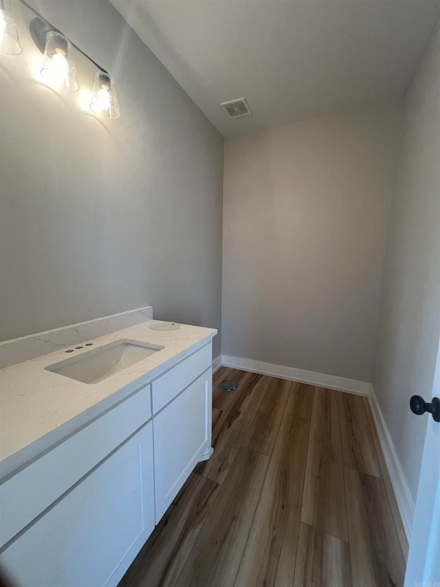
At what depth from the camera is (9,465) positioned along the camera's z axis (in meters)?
0.49

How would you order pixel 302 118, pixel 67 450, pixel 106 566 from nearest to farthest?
1. pixel 67 450
2. pixel 106 566
3. pixel 302 118

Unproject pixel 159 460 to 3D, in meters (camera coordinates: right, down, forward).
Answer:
(-0.27, 0.74, 1.01)

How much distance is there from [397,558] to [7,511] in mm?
1523

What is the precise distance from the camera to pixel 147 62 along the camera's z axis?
1497 millimetres

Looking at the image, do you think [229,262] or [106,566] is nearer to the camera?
[106,566]

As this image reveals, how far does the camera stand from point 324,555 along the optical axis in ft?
3.33

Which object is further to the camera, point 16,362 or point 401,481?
point 401,481

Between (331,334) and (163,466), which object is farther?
(331,334)

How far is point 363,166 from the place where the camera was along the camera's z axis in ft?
6.68

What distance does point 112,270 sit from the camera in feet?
4.42

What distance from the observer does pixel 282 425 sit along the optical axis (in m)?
1.82

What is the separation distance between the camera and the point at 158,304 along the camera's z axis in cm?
173

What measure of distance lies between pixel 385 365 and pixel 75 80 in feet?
8.54

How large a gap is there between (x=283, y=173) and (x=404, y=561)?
274 centimetres

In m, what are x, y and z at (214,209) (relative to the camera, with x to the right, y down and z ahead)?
(-0.06, -0.91, 2.47)

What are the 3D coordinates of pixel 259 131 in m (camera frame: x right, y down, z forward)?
(0.41, -1.69, 2.38)

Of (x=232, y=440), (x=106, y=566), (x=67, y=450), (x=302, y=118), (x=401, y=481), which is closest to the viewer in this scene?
(x=67, y=450)

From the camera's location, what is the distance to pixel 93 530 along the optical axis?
0.72 m

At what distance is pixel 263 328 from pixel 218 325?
54cm

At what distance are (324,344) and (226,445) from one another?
1.39 m

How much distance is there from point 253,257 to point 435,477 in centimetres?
218

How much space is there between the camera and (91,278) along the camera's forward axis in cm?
123
